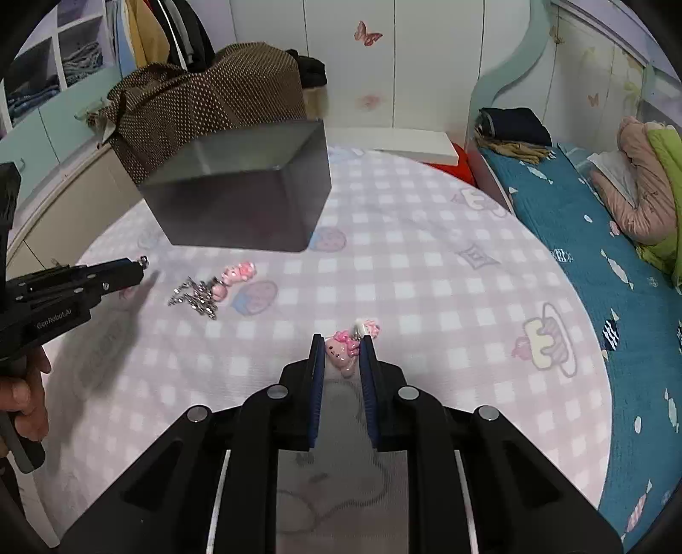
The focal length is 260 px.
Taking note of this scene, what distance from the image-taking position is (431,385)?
0.400ft

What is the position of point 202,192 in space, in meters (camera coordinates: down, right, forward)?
(-0.059, -0.095, 0.157)

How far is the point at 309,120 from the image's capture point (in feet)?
0.65

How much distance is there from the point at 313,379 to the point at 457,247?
14.6cm

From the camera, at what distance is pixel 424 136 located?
1057mm

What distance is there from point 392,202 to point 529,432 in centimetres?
20.1

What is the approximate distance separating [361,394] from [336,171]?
0.22m

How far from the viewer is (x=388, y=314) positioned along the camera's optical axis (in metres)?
0.15

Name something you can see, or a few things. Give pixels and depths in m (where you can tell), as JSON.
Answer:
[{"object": "teal cover", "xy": [576, 239]}, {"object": "pink bunny charm", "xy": [341, 352], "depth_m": 0.135}]

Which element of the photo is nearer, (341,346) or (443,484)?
(443,484)

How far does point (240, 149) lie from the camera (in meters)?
0.17

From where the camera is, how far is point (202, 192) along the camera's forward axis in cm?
15.7

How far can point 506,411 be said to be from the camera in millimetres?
105

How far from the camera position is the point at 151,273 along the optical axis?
0.634 ft

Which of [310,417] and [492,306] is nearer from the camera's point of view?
[310,417]

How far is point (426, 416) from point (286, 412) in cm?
4.0

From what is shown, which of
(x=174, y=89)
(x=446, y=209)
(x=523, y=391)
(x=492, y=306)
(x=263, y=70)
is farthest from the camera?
(x=263, y=70)

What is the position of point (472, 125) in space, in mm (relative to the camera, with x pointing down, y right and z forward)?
(-737, 638, 1006)
